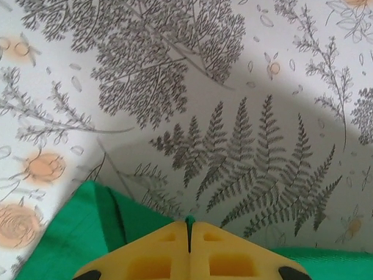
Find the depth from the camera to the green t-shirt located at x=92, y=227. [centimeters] 17.4
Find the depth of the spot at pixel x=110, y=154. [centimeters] 17.6
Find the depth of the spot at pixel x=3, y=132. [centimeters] 15.7
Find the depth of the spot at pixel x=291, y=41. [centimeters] 19.9
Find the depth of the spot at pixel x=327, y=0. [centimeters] 20.2
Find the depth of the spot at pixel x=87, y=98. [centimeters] 16.7
